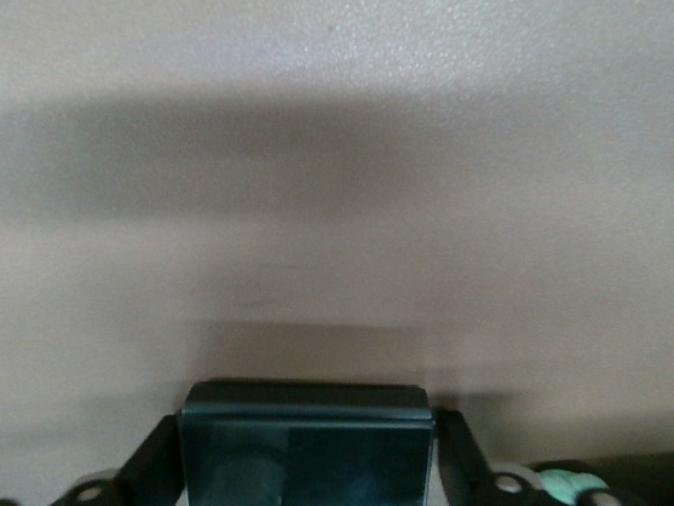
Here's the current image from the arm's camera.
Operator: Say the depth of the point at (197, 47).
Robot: From where the picture was taken, the point at (197, 47) is about 4.5 in away.
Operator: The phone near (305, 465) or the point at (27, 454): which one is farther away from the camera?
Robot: Between the phone near (305, 465) and the point at (27, 454), the object deeper in the scene is the point at (27, 454).
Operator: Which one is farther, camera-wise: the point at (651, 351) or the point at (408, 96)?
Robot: When the point at (651, 351) and the point at (408, 96) are compared by camera distance, the farther is the point at (651, 351).
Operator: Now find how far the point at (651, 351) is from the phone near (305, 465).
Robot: The estimated distance from the point at (651, 351) to the phone near (305, 465) is 4.3 in.
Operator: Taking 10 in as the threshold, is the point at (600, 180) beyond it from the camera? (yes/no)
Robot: No
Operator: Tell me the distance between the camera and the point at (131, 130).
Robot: The z-distance from the camera to the point at (131, 130) is 4.8 in.
